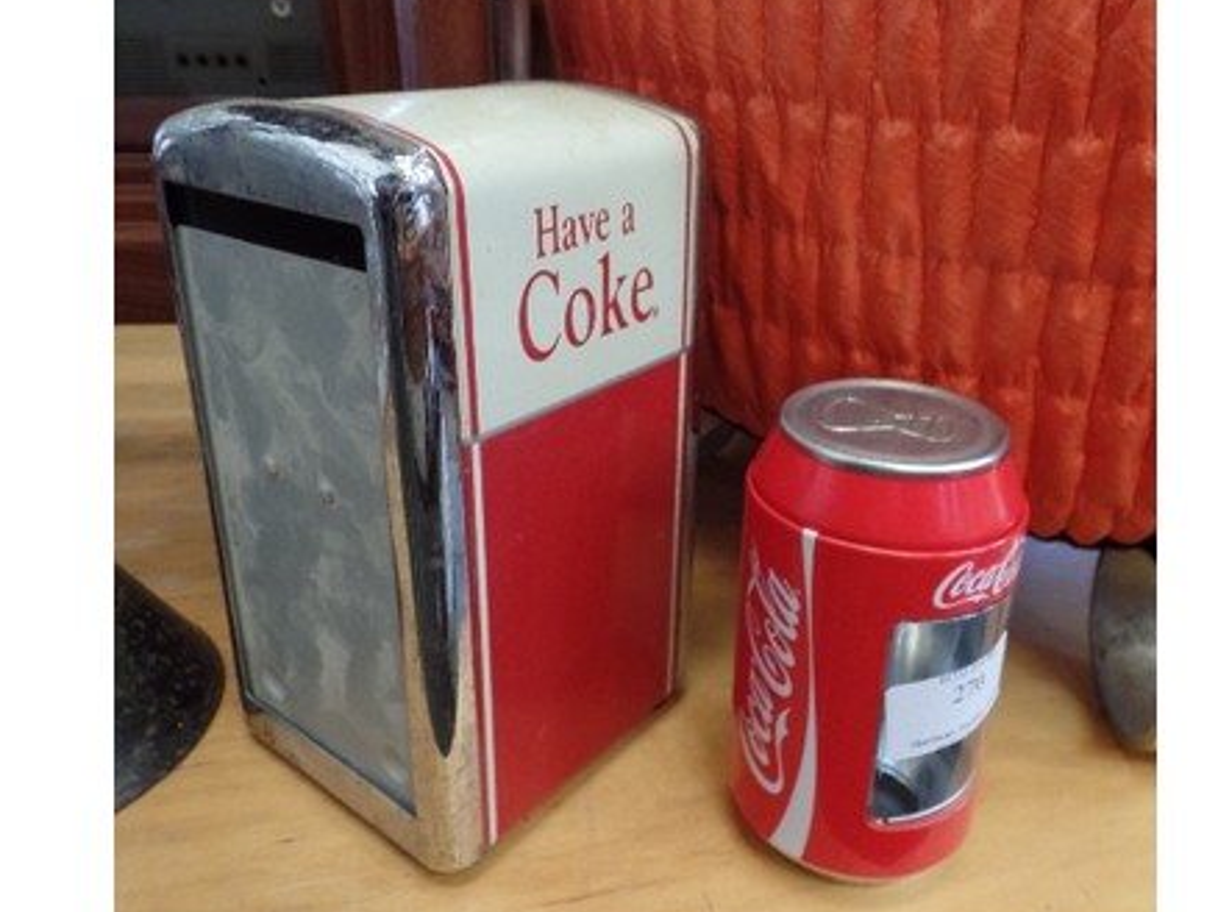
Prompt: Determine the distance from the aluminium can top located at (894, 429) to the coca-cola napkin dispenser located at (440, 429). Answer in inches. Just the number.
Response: 4.4

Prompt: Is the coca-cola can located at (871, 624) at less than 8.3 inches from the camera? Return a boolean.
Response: false

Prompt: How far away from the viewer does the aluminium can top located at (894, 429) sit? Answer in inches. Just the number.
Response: 15.0

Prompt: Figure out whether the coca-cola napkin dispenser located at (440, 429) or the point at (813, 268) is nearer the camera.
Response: coca-cola napkin dispenser located at (440, 429)

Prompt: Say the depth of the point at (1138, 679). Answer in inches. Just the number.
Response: 16.8

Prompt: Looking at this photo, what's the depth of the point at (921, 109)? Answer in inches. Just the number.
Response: 15.9

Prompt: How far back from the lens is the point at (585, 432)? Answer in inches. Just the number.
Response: 15.8

